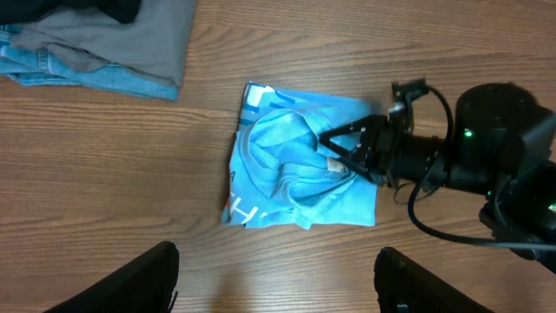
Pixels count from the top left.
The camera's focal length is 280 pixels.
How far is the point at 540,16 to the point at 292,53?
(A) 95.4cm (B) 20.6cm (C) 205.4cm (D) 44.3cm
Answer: D
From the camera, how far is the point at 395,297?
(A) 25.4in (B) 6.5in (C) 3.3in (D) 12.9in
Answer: C
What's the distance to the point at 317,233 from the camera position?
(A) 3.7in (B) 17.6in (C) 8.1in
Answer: B
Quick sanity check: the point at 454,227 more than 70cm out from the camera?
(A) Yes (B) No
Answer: B
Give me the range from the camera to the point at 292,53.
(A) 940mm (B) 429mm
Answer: B
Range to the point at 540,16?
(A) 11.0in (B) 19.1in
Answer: B
